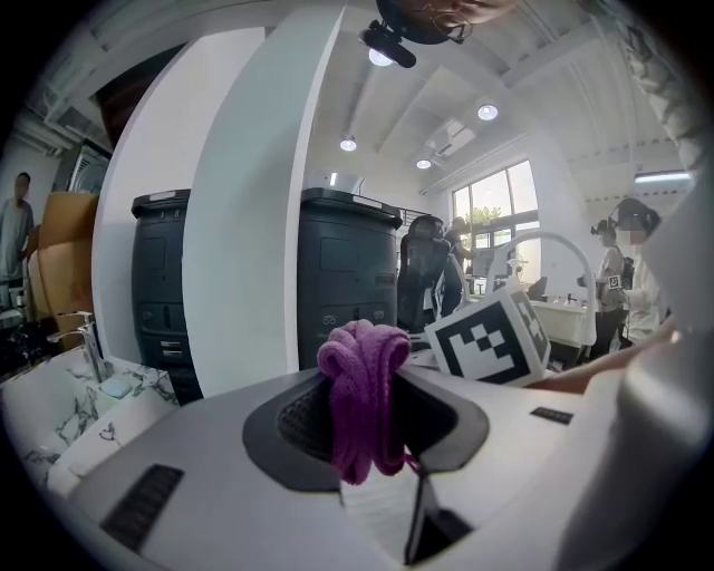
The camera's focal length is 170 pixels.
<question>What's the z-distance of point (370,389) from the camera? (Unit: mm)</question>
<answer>I'd estimate 83 millimeters.</answer>
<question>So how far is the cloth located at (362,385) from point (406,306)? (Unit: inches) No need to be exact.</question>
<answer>Estimated: 45 inches.</answer>
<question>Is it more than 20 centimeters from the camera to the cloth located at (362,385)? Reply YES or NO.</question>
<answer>NO.</answer>
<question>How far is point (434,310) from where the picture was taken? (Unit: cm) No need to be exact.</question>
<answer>Roughly 120 centimeters from the viewpoint.</answer>
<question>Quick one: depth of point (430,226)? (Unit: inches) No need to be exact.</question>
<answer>It's 42 inches away.</answer>
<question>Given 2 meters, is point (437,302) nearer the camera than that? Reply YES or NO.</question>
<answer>YES.</answer>
